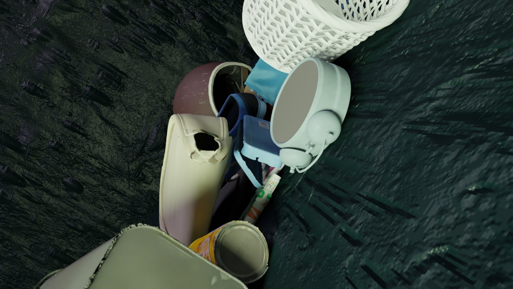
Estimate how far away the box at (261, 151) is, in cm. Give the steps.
Endpoints: (240, 124), (263, 184)
True size ≈ 10.0 cm
Size in pixels = √((263 - 240)² + (184 - 124)²) = 64 px
Focal length ≈ 370 px
Distance = focal length · true size / size in pixels = 370 · 10.0 / 64 = 57.8 cm
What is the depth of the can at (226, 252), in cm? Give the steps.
Endpoints: (197, 239), (259, 278)
True size ≈ 8.5 cm
Size in pixels = √((259 - 197)² + (278 - 239)²) = 73 px
Distance = focal length · true size / size in pixels = 370 · 8.5 / 73 = 43.1 cm
